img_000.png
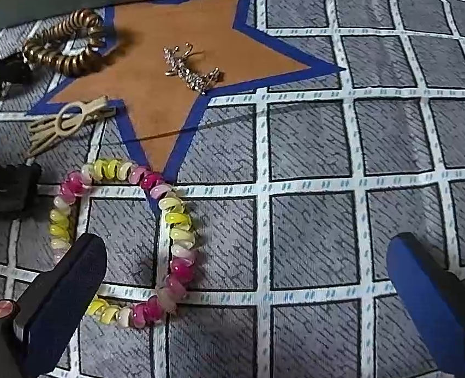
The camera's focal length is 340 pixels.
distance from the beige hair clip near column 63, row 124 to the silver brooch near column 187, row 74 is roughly sixty-eight millimetres
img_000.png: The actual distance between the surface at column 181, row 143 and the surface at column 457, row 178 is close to one hundred twenty-four millimetres.
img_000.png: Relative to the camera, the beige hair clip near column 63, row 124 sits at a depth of one hundred fifty-two millimetres.
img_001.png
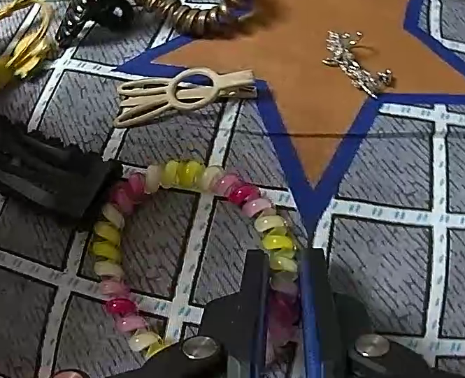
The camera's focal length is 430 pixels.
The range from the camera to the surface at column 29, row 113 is one hundred sixty-four millimetres.
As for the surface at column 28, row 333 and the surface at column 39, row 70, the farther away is the surface at column 39, row 70.
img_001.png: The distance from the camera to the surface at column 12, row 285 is one hundred thirty-five millimetres.
